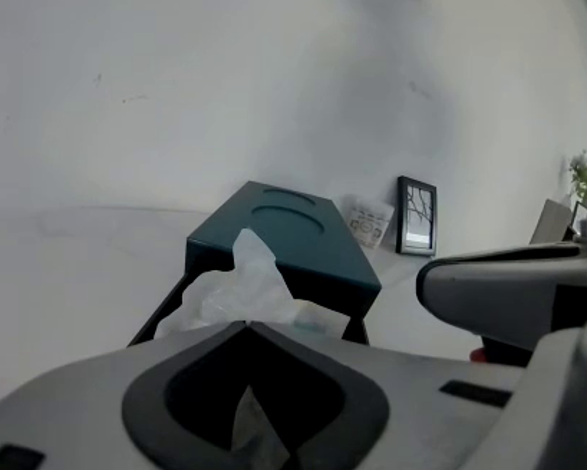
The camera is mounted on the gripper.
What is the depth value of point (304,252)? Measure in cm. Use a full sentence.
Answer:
The camera is separated from point (304,252) by 17.1 centimeters.
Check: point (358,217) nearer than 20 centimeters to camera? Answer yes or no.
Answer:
no
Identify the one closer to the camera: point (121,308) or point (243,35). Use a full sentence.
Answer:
Between point (121,308) and point (243,35), the one closer to the camera is point (121,308).
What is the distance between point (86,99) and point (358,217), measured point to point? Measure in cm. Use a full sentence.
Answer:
The 3D distance between point (86,99) and point (358,217) comes to 51.8 centimeters.
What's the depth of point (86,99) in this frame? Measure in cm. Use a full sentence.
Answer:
The estimated depth of point (86,99) from the camera is 21.1 centimeters.
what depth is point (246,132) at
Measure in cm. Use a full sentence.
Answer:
The distance between the lens and point (246,132) is 31.4 centimeters.
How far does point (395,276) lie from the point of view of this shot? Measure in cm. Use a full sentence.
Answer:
The depth of point (395,276) is 35.3 centimeters.
